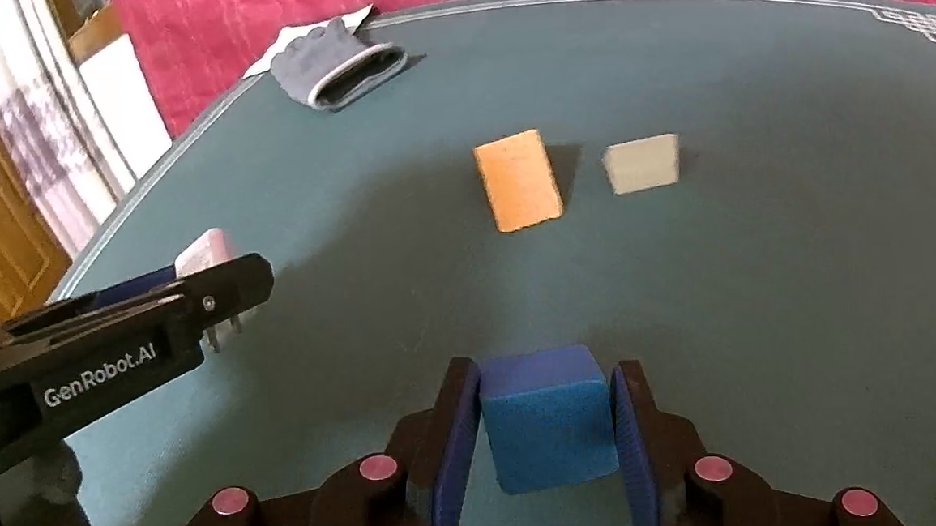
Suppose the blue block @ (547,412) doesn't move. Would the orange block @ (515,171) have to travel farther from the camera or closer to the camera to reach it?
closer

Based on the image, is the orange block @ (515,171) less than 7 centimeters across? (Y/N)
Y

